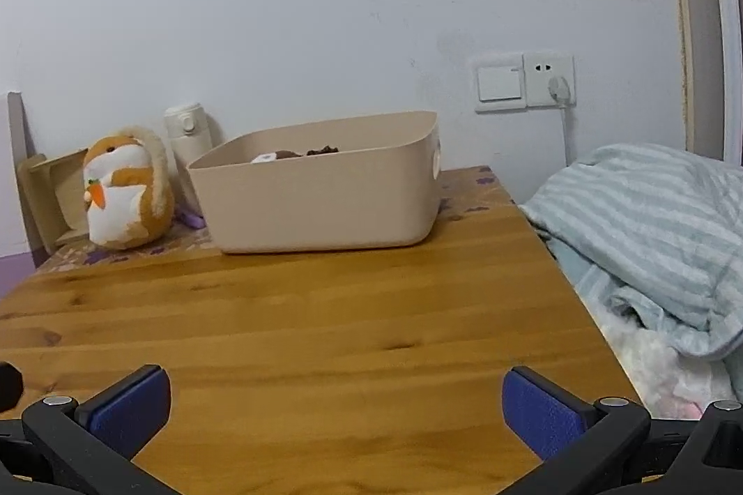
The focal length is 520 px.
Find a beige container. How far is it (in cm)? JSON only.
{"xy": [375, 193], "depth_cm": 55.1}
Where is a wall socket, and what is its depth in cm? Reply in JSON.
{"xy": [541, 64], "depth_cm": 76.0}
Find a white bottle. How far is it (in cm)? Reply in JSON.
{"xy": [185, 124], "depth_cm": 75.7}
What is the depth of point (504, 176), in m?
0.839
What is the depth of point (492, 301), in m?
0.446
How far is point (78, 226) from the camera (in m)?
0.875
